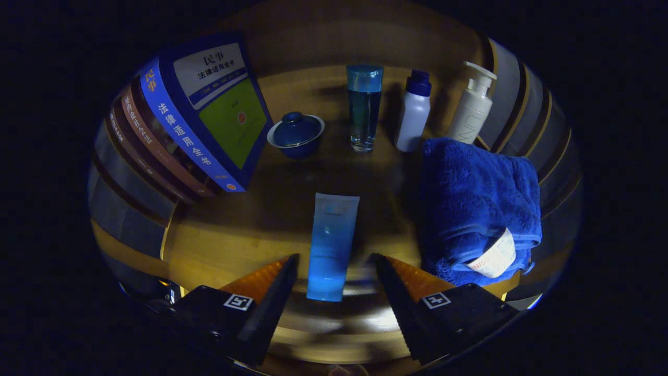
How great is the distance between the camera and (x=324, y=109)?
0.256 meters

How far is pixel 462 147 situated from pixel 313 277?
0.574 ft

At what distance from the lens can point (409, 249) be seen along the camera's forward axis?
0.487ft

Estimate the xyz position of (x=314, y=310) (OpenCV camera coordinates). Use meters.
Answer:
(-0.023, 0.125, 0.124)

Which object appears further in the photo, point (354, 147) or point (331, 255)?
point (354, 147)

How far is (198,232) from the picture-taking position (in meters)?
0.174

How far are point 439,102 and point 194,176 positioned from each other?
1.273ft

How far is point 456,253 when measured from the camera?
0.265 ft

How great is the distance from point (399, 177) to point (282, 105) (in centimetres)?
23.3

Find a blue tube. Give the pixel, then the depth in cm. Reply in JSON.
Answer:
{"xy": [332, 245], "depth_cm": 13.3}

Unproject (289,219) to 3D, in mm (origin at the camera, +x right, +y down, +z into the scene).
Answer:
(-53, 31, 179)

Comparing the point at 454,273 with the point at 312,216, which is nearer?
the point at 454,273

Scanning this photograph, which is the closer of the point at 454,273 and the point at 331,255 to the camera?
the point at 454,273

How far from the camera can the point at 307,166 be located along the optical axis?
218 mm

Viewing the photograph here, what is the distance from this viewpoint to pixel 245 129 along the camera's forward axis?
19.8 centimetres

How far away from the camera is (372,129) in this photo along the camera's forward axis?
183mm

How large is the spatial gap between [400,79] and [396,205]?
209 mm

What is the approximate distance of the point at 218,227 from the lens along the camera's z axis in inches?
7.00

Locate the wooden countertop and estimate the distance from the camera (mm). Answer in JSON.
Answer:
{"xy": [219, 245], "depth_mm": 164}
